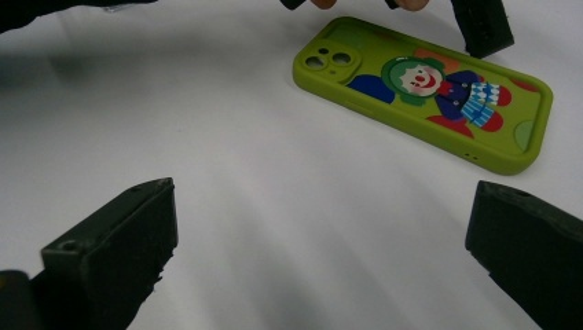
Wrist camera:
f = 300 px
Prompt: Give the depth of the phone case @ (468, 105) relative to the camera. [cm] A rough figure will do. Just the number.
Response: 18

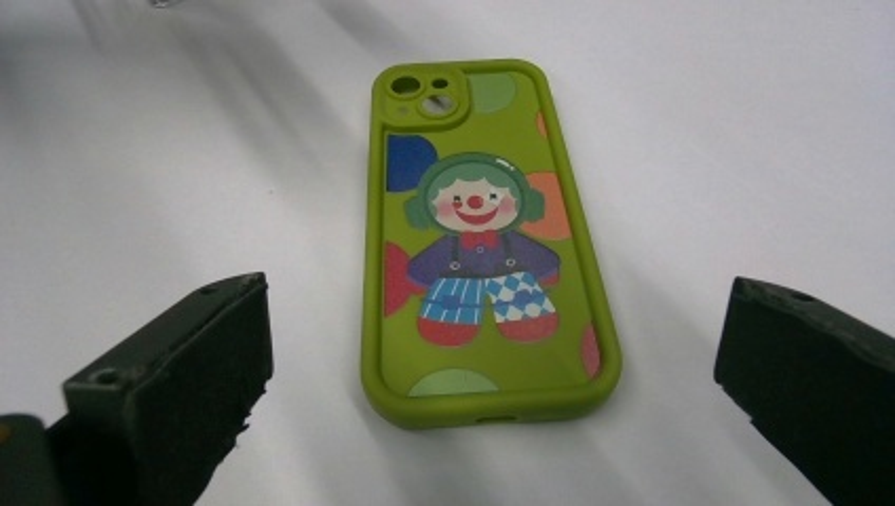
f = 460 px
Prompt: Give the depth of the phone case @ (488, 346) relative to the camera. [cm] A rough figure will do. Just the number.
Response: 13

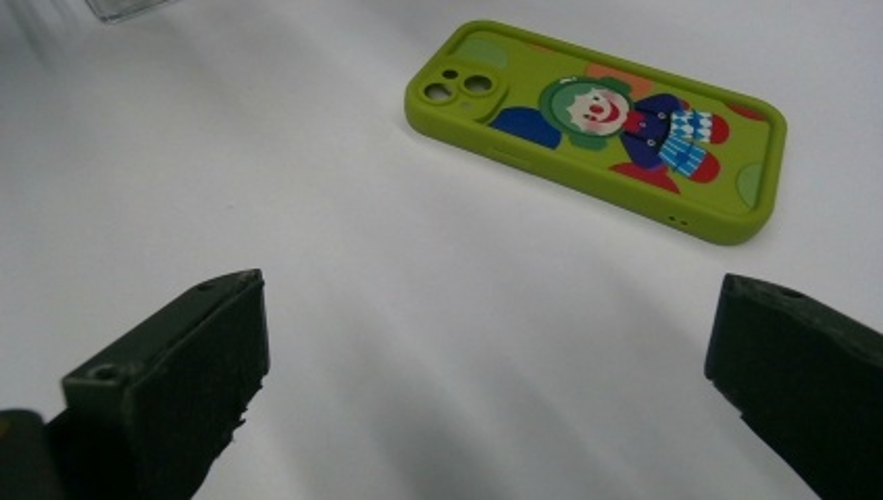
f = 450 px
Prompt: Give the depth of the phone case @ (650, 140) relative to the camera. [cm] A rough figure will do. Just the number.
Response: 18

